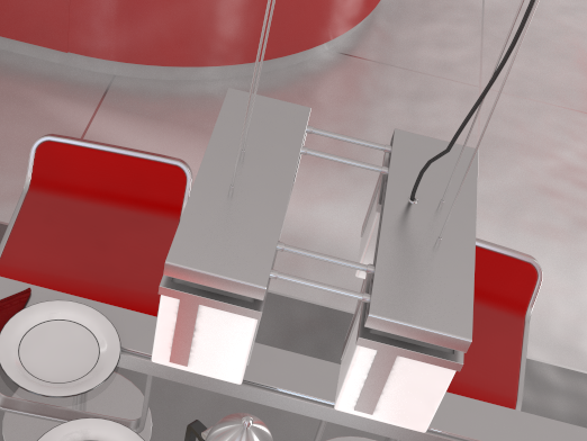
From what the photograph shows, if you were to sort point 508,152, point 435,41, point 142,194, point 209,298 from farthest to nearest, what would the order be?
1. point 435,41
2. point 508,152
3. point 142,194
4. point 209,298

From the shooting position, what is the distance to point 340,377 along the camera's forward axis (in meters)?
1.07

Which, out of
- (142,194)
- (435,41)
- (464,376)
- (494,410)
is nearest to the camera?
(494,410)

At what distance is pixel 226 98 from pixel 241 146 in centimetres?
17

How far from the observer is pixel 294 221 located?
3584mm

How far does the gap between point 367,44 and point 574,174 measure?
1.09m

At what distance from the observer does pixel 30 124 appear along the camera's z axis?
3.69 m

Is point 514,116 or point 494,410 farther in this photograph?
point 514,116

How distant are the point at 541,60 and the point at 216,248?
3.98 metres

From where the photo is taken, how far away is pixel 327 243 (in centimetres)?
353

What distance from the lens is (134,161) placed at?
2.39m

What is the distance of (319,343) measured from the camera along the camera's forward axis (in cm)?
319

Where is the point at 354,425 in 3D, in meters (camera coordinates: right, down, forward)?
(0.11, 0.36, 1.76)

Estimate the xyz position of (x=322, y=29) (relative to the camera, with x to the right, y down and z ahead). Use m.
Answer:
(0.12, -0.80, 4.20)

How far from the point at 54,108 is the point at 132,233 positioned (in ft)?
5.24

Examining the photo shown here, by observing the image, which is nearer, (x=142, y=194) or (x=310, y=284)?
(x=310, y=284)

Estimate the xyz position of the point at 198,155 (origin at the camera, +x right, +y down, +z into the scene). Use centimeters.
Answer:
(-36, -24, 374)

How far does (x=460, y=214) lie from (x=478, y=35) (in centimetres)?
382

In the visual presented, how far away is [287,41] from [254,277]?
128 inches

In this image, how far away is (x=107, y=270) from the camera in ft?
7.38

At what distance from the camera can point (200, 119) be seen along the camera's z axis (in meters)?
3.90

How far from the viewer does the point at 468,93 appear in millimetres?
4375

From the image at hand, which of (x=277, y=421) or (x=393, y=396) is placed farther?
(x=277, y=421)
